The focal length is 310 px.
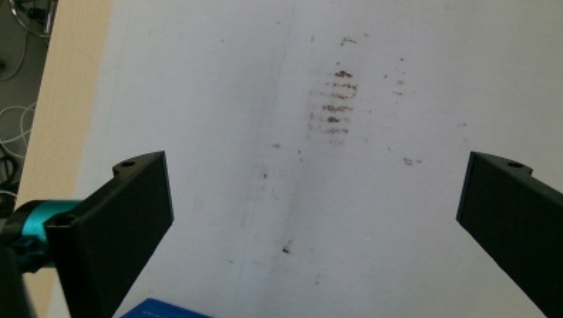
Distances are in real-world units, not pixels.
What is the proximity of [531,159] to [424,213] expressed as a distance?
10.4cm

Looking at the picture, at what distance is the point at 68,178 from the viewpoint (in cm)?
36.2

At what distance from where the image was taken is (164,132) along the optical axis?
32.8 cm

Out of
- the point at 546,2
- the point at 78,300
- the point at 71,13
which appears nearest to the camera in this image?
the point at 78,300

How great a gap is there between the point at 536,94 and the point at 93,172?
1.469ft

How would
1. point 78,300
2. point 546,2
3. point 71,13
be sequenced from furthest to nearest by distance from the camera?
1. point 71,13
2. point 546,2
3. point 78,300

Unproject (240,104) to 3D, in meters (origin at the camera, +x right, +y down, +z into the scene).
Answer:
(-0.041, -0.056, 0.314)

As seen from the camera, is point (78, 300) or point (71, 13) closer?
point (78, 300)

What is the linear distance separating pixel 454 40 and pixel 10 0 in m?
1.493

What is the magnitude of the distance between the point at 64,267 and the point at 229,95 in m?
0.269

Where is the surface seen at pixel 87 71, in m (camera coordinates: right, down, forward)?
(-0.224, -0.101, 0.358)

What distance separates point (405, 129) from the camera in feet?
0.941

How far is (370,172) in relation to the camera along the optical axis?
29.1cm

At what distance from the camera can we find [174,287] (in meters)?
0.322

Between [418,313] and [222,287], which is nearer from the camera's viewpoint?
[418,313]

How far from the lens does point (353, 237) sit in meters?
0.293

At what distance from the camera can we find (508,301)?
0.884 feet

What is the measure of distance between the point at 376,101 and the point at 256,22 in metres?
0.145

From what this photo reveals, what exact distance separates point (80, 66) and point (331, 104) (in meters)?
0.295

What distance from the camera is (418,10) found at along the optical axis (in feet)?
0.943

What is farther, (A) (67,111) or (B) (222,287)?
(A) (67,111)

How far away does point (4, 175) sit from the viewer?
1.162 metres

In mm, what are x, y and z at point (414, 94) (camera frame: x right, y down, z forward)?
(125, -61, 286)
